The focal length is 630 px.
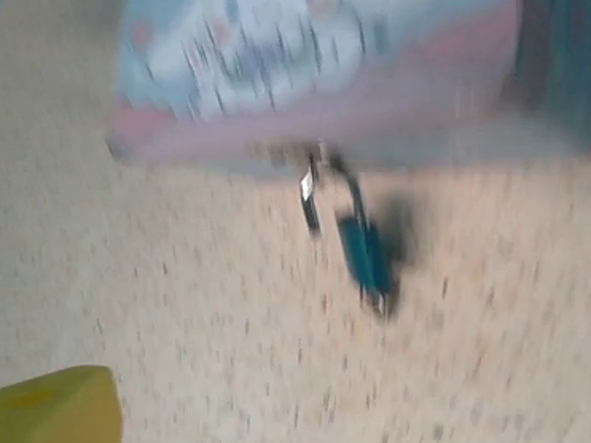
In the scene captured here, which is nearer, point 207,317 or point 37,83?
point 207,317

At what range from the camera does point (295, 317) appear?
0.876ft

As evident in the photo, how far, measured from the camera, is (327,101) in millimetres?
164

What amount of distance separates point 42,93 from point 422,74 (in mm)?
419

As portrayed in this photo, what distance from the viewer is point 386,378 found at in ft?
0.757

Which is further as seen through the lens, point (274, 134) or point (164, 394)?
point (164, 394)

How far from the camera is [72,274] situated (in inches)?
16.12

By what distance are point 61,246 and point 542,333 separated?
329 mm

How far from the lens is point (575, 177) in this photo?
189mm

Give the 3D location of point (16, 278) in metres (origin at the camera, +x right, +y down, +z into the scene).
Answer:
(-0.198, 0.039, 0.468)

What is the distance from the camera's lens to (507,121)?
5.81 inches

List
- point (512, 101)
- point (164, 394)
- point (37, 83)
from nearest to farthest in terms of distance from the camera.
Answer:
1. point (512, 101)
2. point (164, 394)
3. point (37, 83)

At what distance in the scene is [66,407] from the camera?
8.5cm

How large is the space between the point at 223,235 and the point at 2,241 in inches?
10.48

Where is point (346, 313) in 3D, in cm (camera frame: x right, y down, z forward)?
(2.0, 3.5, 24.8)

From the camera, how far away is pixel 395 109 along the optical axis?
0.147 meters

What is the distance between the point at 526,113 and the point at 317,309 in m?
0.139

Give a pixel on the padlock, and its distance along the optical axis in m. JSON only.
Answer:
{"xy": [359, 239], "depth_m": 0.221}
